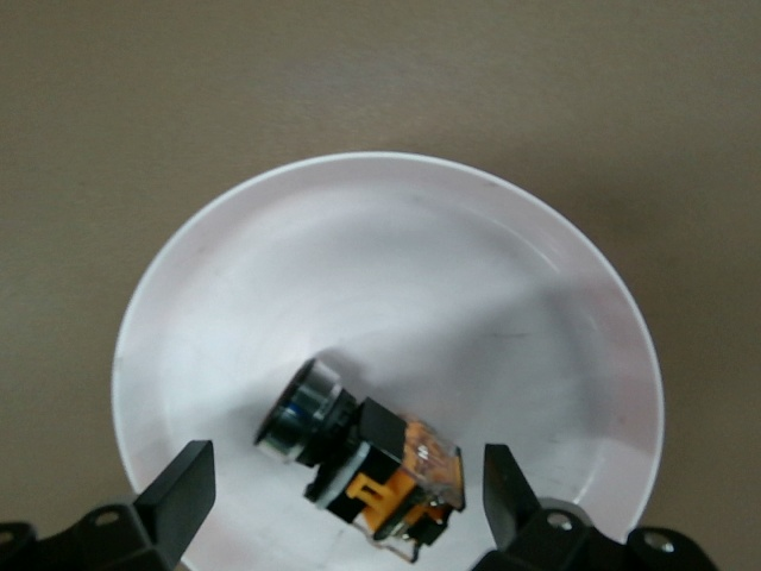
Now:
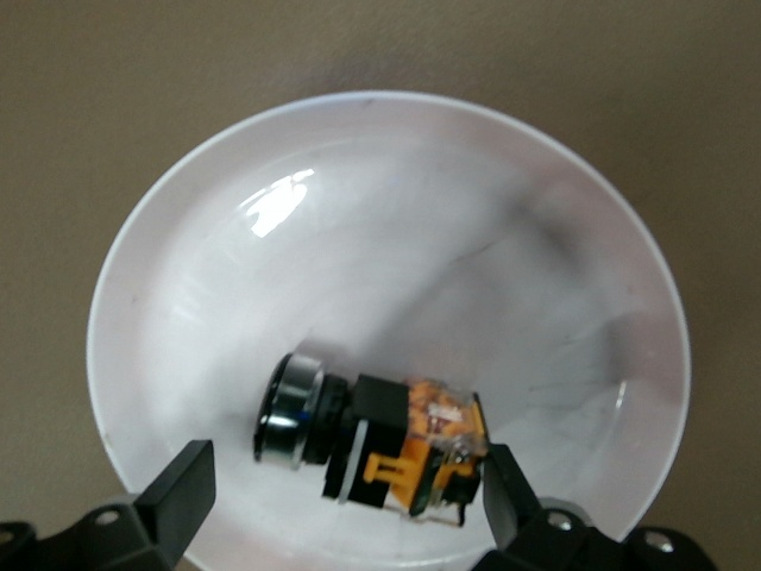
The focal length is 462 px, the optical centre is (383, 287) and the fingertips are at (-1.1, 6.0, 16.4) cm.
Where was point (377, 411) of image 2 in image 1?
[378, 437]
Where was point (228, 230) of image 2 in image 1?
[310, 226]
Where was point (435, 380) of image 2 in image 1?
[428, 424]
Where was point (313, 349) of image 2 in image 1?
[333, 359]
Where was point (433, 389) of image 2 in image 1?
[424, 432]
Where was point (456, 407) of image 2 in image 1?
[440, 455]
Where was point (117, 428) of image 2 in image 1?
[131, 356]
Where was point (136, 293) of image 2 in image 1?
[206, 244]
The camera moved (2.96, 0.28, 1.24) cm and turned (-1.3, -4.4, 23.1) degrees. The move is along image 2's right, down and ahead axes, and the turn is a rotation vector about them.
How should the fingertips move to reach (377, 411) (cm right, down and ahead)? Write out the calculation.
In image 1: (378, 437)
Lens distortion: small
With the camera's turn undone = (378, 437) rotated by (1.3, 4.4, -23.1) degrees = (470, 410)
Shift in x = 470 - 377 = 93 px
Pixels from centre = 470 - 383 = 87 px
Depth = (focal length * move right - pixels from centre * move ahead) / shift = (462 * 2.96 - 87 * 1.24) / 93 = (1367.52 - 107.88) / 93 = 1259.64 / 93 = 13.5 cm
Right of the camera = (x - centre x) * depth / focal length = (377 - 383) * 13.5 / 462 = -0.2 cm
Down from the camera = (y - centre y) * depth / focal length = (411 - 287) * 13.5 / 462 = 3.6 cm
Offset = (right, down, depth) - fingertips = (-0.2, 3.6, 13.5) - (-1.1, 6.0, 16.4) = (0.9, -2.4, -2.9) cm
If I closed now, would that point be between the fingertips? no
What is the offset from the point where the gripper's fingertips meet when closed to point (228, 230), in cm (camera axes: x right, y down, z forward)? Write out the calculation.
In image 1: (310, 226)
Lens distortion: small
With the camera's turn undone = (310, 226) rotated by (1.3, 4.4, -23.1) degrees = (325, 243)
Shift in x = 325 - 228 = 97 px
Pixels from centre = 325 - 383 = -58 px
Depth = (focal length * move right - pixels from centre * move ahead) / shift = (462 * 2.96 - (-58) * 1.24) / 97 = (1367.52 - (-71.92)) / 97 = 1439.44 / 97 = 14.8 cm
Right of the camera = (x - centre x) * depth / focal length = (228 - 383) * 14.8 / 462 = -5.0 cm
Down from the camera = (y - centre y) * depth / focal length = (230 - 287) * 14.8 / 462 = -1.8 cm
Offset = (right, down, depth) - fingertips = (-5.0, -1.8, 14.8) - (-1.1, 6.0, 16.4) = (-3.9, -7.8, -1.6) cm
If I closed now, would that point be between the fingertips? no
